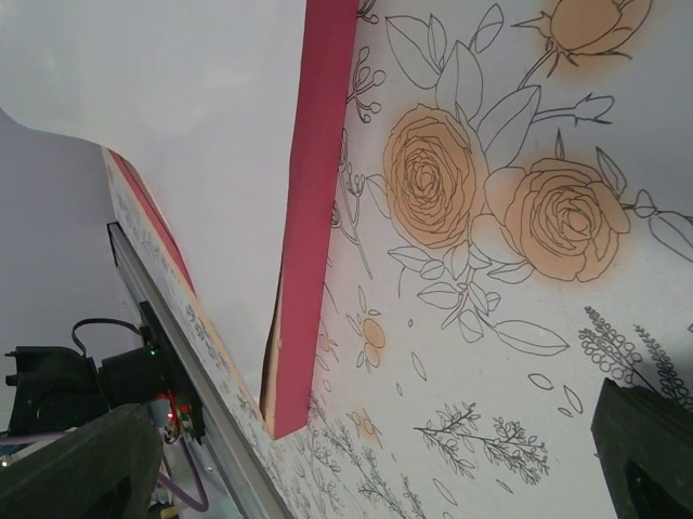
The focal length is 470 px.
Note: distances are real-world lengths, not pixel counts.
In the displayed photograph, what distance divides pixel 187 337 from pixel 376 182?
37.1cm

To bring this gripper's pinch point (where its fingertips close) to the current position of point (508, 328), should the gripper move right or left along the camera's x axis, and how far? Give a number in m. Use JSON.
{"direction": "right", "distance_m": 0.034}

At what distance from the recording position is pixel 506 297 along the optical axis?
114mm

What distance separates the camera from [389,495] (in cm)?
19.0

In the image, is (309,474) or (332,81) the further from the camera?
(309,474)

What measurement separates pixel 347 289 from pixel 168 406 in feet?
1.423

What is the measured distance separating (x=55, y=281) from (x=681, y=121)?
83.4cm

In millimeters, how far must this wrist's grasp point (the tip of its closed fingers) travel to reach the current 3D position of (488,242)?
52

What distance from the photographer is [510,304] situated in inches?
4.44

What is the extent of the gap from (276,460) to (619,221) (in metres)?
0.284

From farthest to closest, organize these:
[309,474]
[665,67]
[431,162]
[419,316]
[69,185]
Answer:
[69,185], [309,474], [419,316], [431,162], [665,67]

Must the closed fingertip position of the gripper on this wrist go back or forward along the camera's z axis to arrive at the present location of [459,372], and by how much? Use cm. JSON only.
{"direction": "forward", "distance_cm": 4.0}

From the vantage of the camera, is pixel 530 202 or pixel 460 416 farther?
pixel 460 416

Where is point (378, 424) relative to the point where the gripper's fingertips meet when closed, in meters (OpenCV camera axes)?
(0.006, 0.031, 0.089)

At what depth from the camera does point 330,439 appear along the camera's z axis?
0.743 ft

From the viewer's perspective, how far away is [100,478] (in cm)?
7.8

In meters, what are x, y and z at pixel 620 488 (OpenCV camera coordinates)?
(0.054, 0.045, 0.087)

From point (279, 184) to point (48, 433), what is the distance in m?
0.441

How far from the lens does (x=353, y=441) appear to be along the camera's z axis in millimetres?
207

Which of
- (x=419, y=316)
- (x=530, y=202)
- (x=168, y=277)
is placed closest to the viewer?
(x=530, y=202)

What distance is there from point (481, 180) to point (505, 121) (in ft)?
0.050

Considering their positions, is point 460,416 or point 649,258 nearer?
point 649,258

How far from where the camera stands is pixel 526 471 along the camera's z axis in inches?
4.79

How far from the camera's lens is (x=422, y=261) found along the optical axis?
137 millimetres

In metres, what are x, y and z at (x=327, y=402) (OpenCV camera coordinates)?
(-0.009, 0.067, 0.219)

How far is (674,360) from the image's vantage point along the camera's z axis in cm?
8.3

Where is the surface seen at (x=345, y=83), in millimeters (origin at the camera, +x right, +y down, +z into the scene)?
(0, -55, 146)
